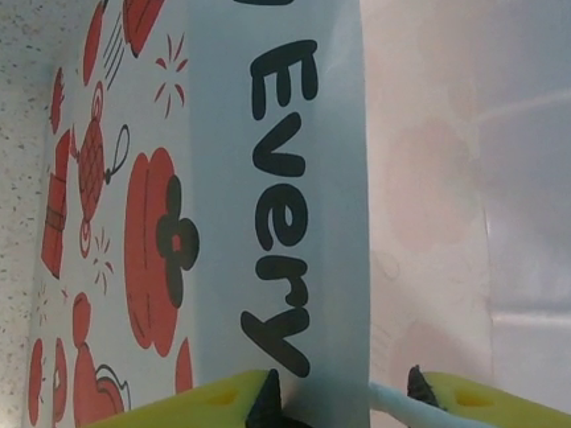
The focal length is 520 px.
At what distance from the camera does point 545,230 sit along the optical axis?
0.547 ft

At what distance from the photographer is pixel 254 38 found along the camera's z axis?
4.11 inches

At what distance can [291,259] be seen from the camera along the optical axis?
0.093 metres

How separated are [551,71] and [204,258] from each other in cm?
13.4

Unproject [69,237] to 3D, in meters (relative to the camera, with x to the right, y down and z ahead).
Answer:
(-0.089, 0.010, 0.224)

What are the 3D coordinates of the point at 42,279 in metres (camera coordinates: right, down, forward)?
(-0.121, 0.033, 0.272)

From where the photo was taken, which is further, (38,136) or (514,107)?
(38,136)

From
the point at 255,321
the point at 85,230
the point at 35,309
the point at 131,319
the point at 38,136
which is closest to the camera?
the point at 255,321

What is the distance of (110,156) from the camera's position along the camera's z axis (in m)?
0.176

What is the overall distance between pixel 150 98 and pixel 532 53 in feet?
0.424

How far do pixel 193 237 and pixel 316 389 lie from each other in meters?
0.048

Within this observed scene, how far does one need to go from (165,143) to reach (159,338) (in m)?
0.050

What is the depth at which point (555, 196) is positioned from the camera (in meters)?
0.164

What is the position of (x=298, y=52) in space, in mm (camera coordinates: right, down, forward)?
(2, -30, 95)

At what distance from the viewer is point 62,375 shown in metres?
0.219

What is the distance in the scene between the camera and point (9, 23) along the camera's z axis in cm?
30.1

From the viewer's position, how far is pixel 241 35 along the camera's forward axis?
0.353ft

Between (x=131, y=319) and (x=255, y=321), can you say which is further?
(x=131, y=319)

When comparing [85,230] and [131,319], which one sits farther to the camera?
[85,230]

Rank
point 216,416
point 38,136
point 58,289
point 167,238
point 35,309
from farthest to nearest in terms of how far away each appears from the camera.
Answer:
point 38,136, point 35,309, point 58,289, point 167,238, point 216,416

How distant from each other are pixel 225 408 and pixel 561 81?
153mm

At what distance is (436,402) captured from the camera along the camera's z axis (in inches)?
2.90
